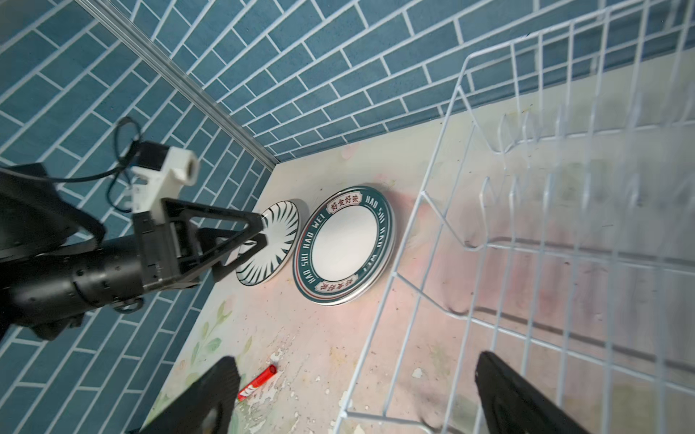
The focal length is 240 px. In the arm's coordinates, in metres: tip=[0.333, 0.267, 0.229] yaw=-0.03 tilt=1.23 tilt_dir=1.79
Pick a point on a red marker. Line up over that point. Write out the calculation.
Red marker: at (269, 373)
Going straight down, the gripper lands at: (476, 410)
Gap right in the picture ≈ -0.294 m
Gap up in the picture ≈ 0.057 m
Picture right, in the arm's axes = (cos(yaw), sin(yaw)) = (cos(-0.03), sin(-0.03)) = (1.000, -0.030)
Picture up, in the arm's axes = (-sin(yaw), cos(yaw)) = (0.030, 1.000)
Move = gap right × picture right + gap up × picture up = -0.294 × (1.000, -0.030) + 0.057 × (0.030, 1.000) = (-0.292, 0.066) m
New position = tip + move = (0.333, 0.267) + (-0.292, 0.066) = (0.041, 0.333) m
Distance to move = √((-0.292)² + 0.066²) = 0.299 m
Lined up before the move (within 0.02 m)? 0.299 ≥ 0.02, so no
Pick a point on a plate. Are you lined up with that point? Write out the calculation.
Plate: at (346, 237)
Going straight down, the gripper lands at: (476, 410)
Gap right in the picture ≈ -0.137 m
Gap up in the picture ≈ 0.235 m
Picture right, in the arm's axes = (cos(yaw), sin(yaw)) = (cos(-0.03), sin(-0.03)) = (1.000, -0.030)
Picture up, in the arm's axes = (-sin(yaw), cos(yaw)) = (0.030, 1.000)
Move = gap right × picture right + gap up × picture up = -0.137 × (1.000, -0.030) + 0.235 × (0.030, 1.000) = (-0.130, 0.239) m
New position = tip + move = (0.333, 0.267) + (-0.130, 0.239) = (0.203, 0.506) m
Distance to move = √((-0.130)² + 0.239²) = 0.272 m
Lined up (within 0.02 m)? 0.272 ≥ 0.02, so no
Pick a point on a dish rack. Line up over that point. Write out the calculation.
Dish rack: at (623, 152)
Going straight down, the gripper lands at: (476, 410)
Gap right in the picture ≈ 0.223 m
Gap up in the picture ≈ 0.209 m
Picture right, in the arm's axes = (cos(yaw), sin(yaw)) = (cos(-0.03), sin(-0.03)) = (1.000, -0.030)
Picture up, in the arm's axes = (-sin(yaw), cos(yaw)) = (0.030, 1.000)
Move = gap right × picture right + gap up × picture up = 0.223 × (1.000, -0.030) + 0.209 × (0.030, 1.000) = (0.229, 0.202) m
New position = tip + move = (0.333, 0.267) + (0.229, 0.202) = (0.562, 0.469) m
Distance to move = √(0.229² + 0.202²) = 0.305 m
Lined up before the move (within 0.02 m)? 0.305 ≥ 0.02, so no
